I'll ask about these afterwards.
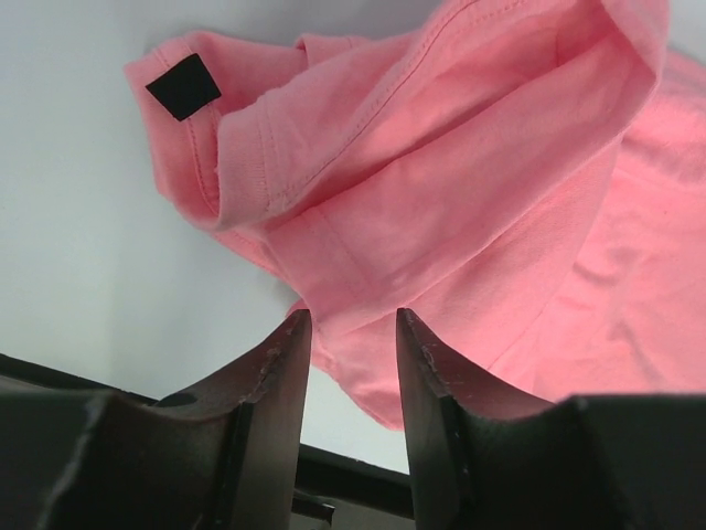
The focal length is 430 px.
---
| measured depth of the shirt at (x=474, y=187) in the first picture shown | 147 mm. |
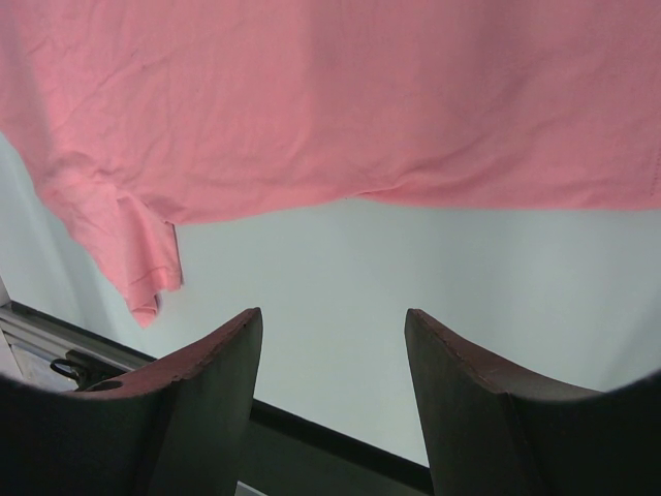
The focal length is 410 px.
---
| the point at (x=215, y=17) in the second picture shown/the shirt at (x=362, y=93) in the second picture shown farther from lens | The point at (x=215, y=17) in the second picture shown. |
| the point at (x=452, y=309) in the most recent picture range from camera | 299 mm. |
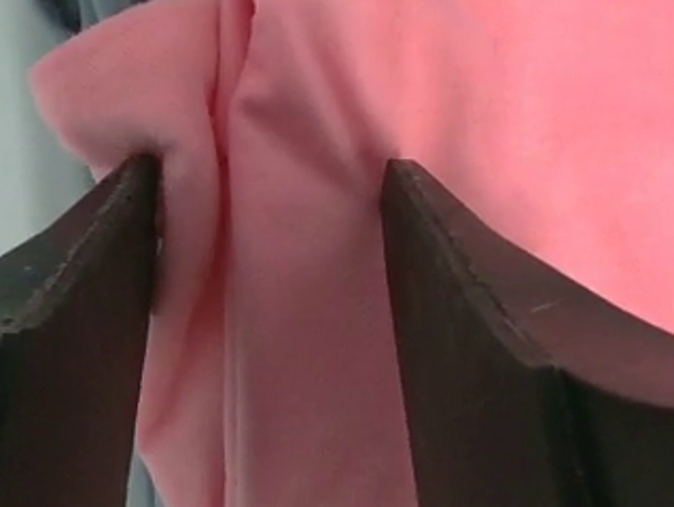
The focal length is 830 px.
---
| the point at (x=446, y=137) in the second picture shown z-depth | 227 mm. |
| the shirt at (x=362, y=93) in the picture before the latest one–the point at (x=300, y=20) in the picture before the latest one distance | 62 mm. |
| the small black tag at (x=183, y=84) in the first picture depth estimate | 142 mm. |
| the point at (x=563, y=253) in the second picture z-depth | 248 mm. |
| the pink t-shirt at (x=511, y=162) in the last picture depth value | 154 mm. |
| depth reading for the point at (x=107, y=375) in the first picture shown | 237 mm. |
